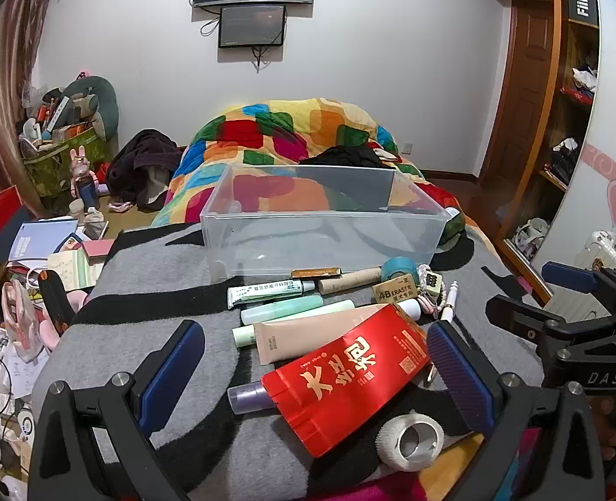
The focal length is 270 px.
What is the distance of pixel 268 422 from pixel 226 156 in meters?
0.748

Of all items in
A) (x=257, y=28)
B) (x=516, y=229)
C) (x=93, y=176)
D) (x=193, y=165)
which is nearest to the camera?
(x=193, y=165)

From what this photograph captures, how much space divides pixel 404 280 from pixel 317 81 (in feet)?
5.646

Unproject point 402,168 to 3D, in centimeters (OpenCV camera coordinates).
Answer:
(32.8, -28.4, 86.0)

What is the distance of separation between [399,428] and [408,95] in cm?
210.2

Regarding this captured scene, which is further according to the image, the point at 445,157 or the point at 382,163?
the point at 445,157

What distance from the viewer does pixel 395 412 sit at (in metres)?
0.156

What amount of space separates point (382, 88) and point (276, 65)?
2.507 ft

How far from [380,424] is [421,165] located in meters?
2.334

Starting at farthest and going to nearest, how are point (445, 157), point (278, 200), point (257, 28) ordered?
point (445, 157) > point (257, 28) > point (278, 200)

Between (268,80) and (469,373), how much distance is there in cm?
182.4

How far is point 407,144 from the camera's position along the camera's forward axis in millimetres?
1947

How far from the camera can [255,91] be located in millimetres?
1491

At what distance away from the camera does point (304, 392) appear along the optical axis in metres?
0.130

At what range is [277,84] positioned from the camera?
1488 mm

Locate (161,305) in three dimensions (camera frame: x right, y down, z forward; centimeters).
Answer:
(-14.1, 5.3, 22.7)

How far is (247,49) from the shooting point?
1290 millimetres

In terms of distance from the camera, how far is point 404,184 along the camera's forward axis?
358 mm

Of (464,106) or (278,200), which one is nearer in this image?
(278,200)

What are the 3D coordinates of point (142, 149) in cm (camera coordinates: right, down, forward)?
(-61.0, -36.6, 79.3)

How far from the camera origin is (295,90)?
5.057 ft

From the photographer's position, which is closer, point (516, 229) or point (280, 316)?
point (280, 316)

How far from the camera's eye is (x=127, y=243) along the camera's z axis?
305mm
